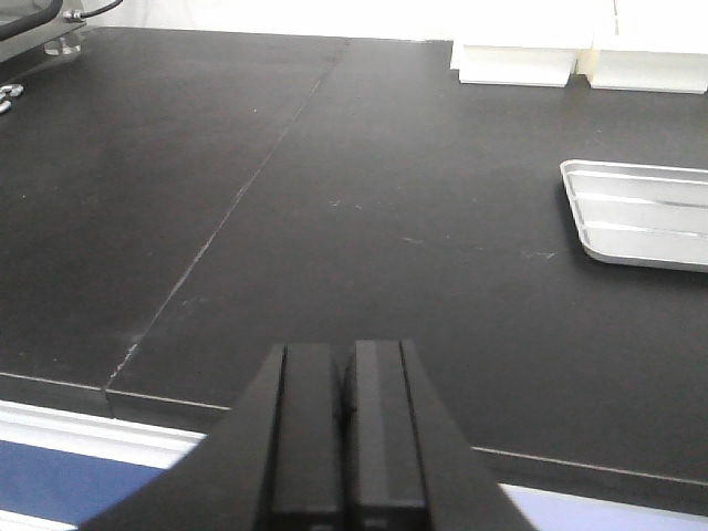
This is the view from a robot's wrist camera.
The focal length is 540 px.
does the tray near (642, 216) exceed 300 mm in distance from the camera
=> yes
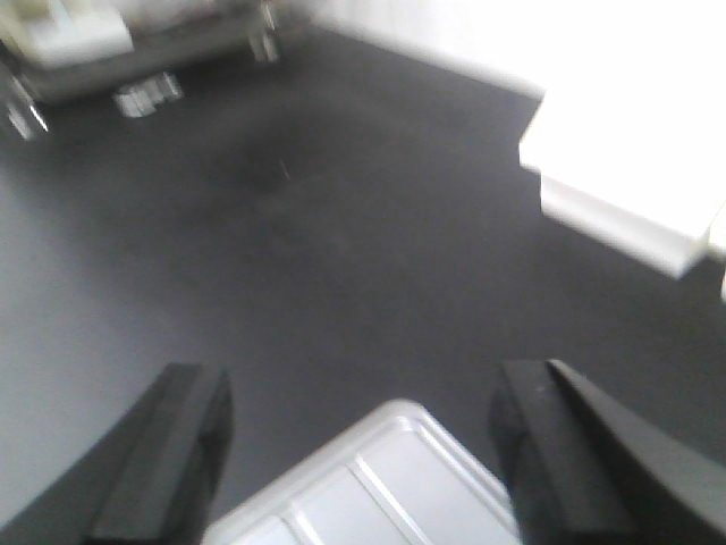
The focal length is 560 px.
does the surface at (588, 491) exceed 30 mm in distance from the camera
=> yes
